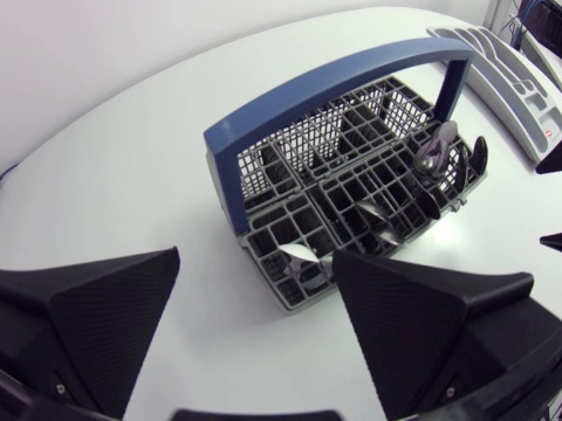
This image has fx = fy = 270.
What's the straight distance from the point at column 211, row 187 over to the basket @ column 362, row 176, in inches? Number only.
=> 8.3
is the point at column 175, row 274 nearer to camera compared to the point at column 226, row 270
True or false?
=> true
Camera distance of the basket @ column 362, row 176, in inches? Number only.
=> 7.8
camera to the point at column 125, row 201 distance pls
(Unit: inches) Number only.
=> 13.4
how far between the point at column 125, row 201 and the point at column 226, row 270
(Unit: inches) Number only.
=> 7.4
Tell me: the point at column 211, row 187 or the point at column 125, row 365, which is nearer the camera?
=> point at column 125, row 365
